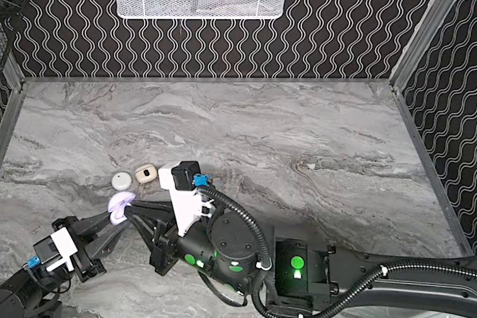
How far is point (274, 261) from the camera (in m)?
0.42
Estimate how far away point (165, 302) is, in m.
0.83
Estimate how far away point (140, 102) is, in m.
1.17
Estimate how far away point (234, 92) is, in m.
1.20
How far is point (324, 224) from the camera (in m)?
0.94
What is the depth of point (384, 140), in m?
1.09
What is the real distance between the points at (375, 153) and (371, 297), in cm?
70.2
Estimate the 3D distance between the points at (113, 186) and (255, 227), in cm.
65.4
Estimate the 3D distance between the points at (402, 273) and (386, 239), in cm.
52.6
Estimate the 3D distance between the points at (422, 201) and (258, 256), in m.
0.75
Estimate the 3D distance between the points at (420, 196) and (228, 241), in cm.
76.7
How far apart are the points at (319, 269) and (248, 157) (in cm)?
59.0
